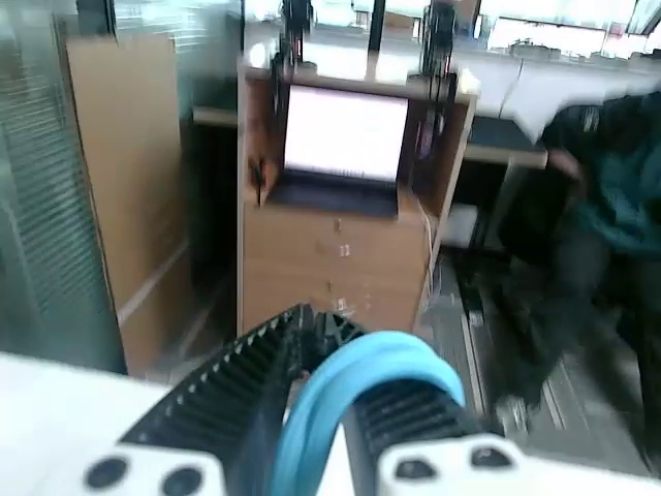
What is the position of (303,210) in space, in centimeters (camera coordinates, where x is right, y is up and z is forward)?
(-5.7, 8.0, 116.6)

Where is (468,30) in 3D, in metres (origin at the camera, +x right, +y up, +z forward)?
(0.571, 0.851, 1.883)

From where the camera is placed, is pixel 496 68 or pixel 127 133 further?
pixel 496 68

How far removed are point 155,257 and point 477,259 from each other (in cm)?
149.9

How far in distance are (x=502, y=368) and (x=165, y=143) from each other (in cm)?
132.0

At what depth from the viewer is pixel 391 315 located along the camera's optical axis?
4.242ft

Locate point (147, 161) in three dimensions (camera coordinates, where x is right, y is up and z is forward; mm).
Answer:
(-484, 218, 1266)

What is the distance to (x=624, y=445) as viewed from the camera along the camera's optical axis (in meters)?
1.419

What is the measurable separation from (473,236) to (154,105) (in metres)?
1.472

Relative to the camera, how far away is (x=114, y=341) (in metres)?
1.229

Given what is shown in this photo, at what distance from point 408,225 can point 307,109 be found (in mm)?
434

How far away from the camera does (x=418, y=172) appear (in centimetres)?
135.2

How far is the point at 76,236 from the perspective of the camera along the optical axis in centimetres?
103.2

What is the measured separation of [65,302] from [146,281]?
311 mm

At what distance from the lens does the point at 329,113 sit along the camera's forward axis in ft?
4.215

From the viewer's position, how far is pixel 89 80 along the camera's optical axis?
993mm

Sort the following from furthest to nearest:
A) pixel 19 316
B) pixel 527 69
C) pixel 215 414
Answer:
pixel 527 69 > pixel 19 316 > pixel 215 414

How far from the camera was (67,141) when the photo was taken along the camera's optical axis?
0.974 m

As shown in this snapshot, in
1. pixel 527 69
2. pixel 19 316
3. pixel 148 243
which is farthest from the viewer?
pixel 527 69

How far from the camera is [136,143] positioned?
47.45 inches

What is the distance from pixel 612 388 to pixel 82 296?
170.2 cm

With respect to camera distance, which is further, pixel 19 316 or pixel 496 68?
pixel 496 68

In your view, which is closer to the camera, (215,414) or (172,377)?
(215,414)
